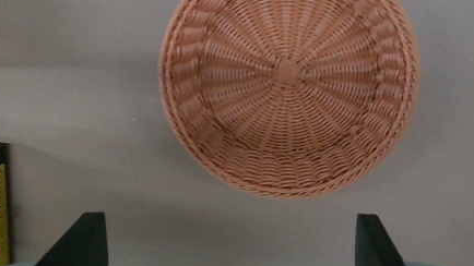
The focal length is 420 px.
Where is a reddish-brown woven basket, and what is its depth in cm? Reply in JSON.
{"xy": [288, 62], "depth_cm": 51.7}
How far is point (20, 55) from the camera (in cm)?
54.1
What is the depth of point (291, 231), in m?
0.581
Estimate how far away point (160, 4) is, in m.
0.521
